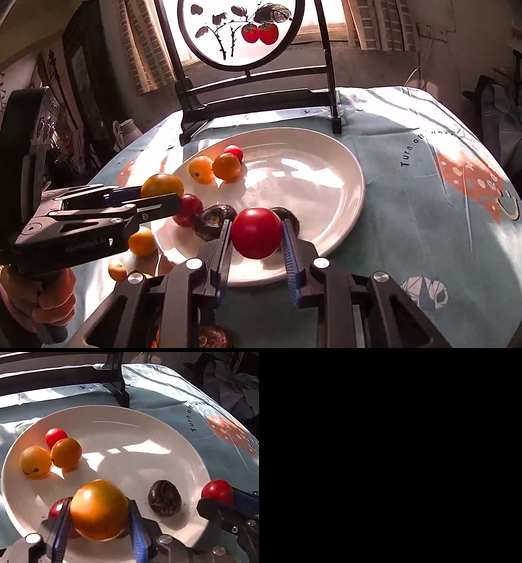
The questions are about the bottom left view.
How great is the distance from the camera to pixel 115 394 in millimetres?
390

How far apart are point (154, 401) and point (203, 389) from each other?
752 mm

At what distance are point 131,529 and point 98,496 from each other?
0.091 ft

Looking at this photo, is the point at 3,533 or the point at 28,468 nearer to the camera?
the point at 3,533

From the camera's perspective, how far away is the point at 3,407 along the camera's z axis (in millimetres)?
297

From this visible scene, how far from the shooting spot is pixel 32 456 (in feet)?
0.60

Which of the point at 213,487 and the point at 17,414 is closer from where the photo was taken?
the point at 213,487

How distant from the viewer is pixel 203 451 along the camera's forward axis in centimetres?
30.3

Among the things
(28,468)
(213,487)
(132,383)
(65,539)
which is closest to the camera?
(65,539)

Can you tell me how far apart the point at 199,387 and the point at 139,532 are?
1136mm

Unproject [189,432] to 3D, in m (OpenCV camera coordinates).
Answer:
(0.116, -0.047, 0.336)

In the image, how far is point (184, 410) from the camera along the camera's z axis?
15.53 inches

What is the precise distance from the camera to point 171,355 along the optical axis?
108.9cm

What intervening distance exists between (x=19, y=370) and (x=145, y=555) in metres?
1.00

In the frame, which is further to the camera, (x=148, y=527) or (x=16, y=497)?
(x=16, y=497)

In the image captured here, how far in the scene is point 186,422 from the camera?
0.36m

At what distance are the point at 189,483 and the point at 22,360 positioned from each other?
35.4cm

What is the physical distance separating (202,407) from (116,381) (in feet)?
0.72

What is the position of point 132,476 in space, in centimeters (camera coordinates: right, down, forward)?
(0.4, 2.4, 23.9)

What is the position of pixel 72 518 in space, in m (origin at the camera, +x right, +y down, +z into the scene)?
(-0.033, 0.037, 0.101)

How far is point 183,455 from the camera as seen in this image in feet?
0.88

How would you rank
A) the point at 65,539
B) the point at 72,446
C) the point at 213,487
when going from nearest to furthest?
the point at 65,539 → the point at 213,487 → the point at 72,446

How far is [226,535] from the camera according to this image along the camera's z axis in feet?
0.67
